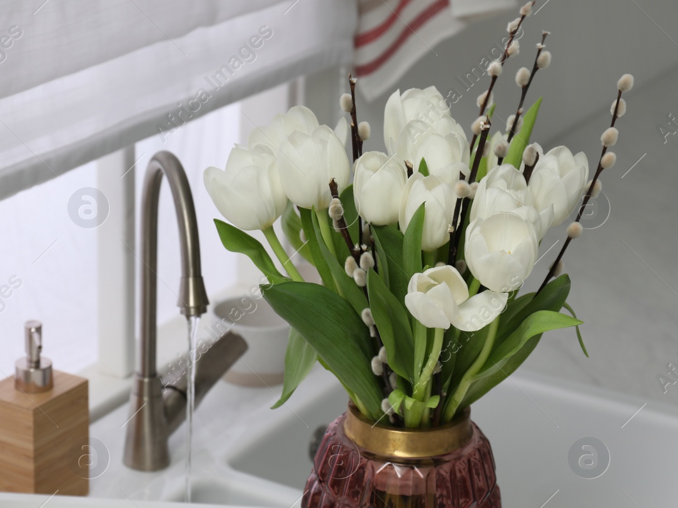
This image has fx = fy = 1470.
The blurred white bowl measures 0.09m across.
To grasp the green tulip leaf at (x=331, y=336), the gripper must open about 0.04m.
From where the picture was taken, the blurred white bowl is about 1.76m away.
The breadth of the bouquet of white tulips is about 0.26m.
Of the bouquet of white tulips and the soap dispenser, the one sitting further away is the soap dispenser.
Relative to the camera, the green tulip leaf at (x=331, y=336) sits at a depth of 1.12m.
